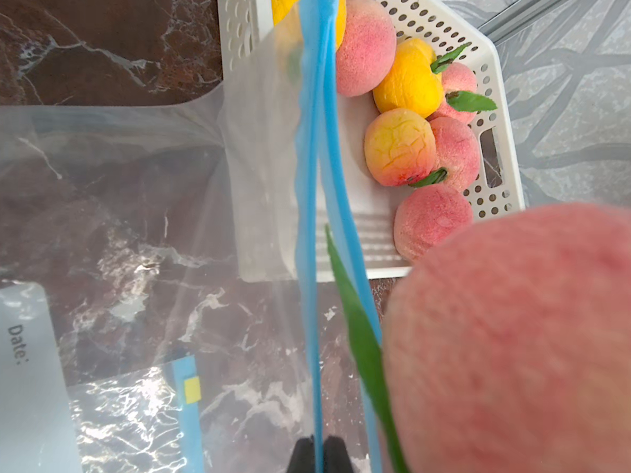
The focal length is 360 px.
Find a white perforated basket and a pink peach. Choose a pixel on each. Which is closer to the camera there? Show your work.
White perforated basket: pixel (423, 19), depth ≈ 37.3 cm
Pink peach: pixel (434, 212), depth ≈ 33.6 cm
Compare the depths: 33.6 < 37.3
Answer: pink peach
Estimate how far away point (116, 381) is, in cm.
20.3
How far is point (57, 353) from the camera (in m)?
0.19
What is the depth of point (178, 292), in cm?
23.2
